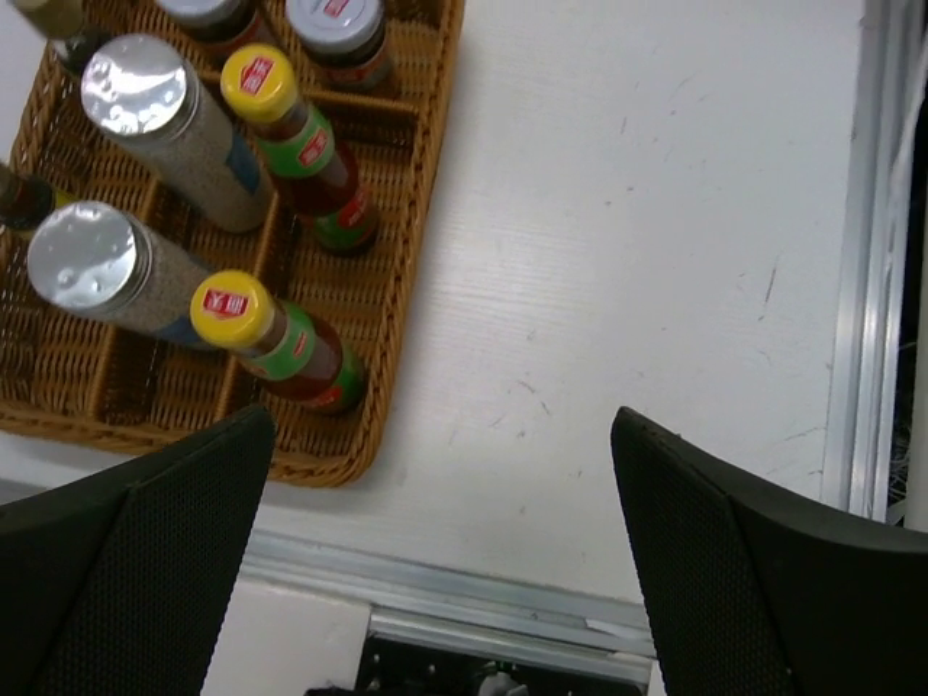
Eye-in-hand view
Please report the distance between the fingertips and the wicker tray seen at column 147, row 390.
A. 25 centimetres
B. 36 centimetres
B
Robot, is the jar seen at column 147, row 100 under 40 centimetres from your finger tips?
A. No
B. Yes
B
